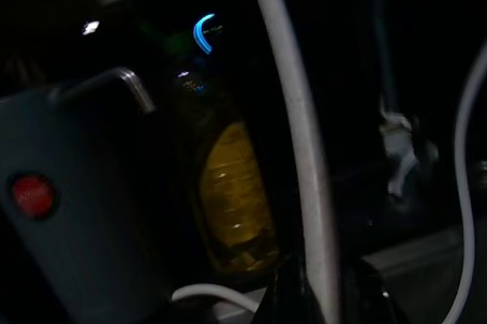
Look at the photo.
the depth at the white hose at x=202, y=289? around 17 inches
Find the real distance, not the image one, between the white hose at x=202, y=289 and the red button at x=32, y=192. around 7 inches
